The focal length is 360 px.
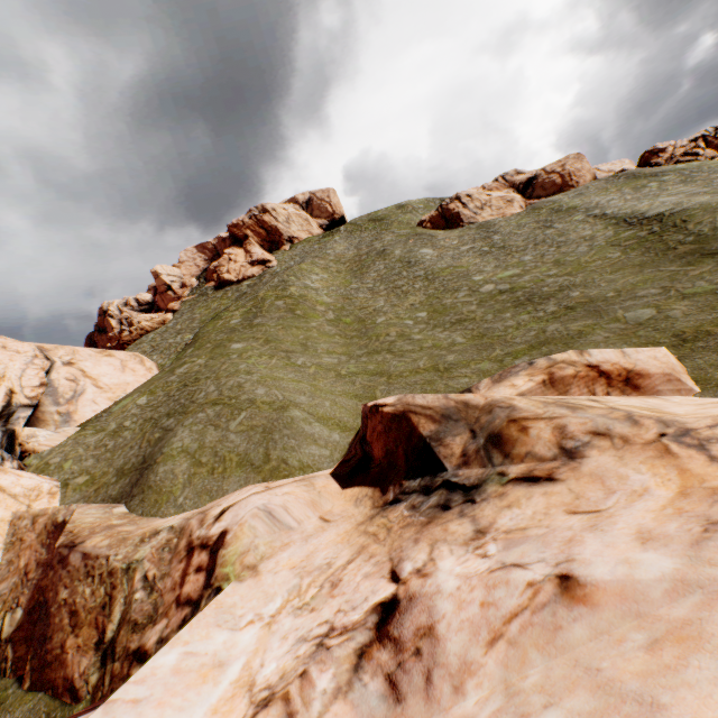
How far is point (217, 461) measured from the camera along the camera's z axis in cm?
1441

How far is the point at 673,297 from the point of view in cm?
1666

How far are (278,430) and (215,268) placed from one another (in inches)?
2516

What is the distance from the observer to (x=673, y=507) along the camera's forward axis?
494cm

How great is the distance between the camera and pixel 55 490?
16.7 m

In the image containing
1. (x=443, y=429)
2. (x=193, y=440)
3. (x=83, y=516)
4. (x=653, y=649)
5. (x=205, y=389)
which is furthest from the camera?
(x=205, y=389)

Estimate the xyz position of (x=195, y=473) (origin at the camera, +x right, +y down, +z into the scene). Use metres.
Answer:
(-6.37, 4.48, 14.00)

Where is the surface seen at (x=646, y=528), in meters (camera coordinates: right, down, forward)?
(3.69, 2.18, 4.61)

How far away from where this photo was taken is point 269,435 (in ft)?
49.4

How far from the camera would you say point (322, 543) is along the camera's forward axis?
8711mm

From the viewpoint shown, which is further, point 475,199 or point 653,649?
point 475,199

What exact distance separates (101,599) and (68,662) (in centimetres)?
134

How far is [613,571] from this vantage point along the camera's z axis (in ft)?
13.0

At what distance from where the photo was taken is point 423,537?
698cm

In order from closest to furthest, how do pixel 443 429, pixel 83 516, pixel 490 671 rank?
pixel 490 671, pixel 443 429, pixel 83 516

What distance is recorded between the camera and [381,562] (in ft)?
22.9

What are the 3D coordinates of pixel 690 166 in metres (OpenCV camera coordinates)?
(34.11, -19.80, 36.94)

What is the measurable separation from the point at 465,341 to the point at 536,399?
1283cm

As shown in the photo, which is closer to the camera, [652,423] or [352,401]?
[652,423]

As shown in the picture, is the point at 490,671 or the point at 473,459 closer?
the point at 490,671

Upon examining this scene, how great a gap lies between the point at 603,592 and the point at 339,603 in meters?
4.22

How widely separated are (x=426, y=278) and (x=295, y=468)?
27421 mm

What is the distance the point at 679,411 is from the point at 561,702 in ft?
26.5
